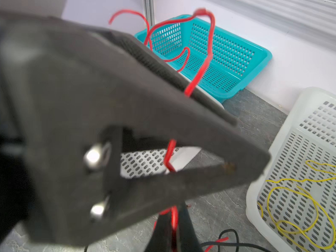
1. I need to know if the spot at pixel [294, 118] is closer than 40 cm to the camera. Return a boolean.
true
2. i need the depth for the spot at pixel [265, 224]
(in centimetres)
approx. 18.4 cm
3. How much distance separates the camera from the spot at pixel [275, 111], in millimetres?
approx. 414 mm
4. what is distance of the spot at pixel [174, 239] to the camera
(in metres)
approx. 0.067 m
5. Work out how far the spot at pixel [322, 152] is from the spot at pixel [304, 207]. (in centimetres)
approx. 15.7 cm
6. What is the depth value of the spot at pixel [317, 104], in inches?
approx. 12.8 in
